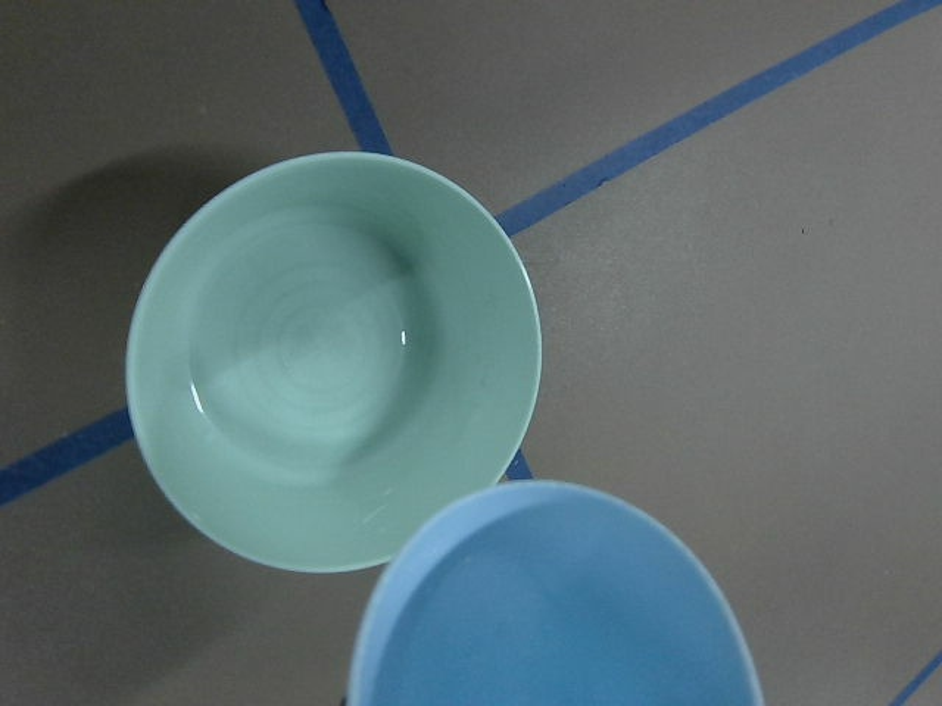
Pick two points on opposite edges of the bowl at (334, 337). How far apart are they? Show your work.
Physical size: about 11.8 cm
Edge pixels: (158, 482), (502, 232)
Size in pixels = sqrt((502 - 158)^2 + (482 - 232)^2) = 425 px
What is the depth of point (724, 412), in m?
0.319
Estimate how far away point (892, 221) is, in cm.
35.2
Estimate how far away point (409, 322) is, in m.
0.238
